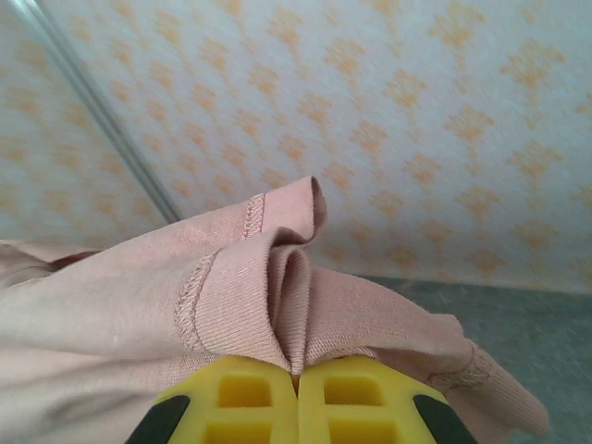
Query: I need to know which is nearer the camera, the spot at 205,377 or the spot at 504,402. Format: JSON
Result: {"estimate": "spot at 205,377"}
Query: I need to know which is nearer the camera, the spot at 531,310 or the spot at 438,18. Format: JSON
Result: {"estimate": "spot at 438,18"}
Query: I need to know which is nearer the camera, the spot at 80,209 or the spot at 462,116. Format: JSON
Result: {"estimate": "spot at 462,116"}
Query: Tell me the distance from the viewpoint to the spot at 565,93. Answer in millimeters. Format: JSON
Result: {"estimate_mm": 402}
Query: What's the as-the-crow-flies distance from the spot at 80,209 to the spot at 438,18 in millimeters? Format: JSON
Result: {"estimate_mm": 747}
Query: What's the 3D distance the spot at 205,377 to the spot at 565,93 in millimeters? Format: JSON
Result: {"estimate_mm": 491}
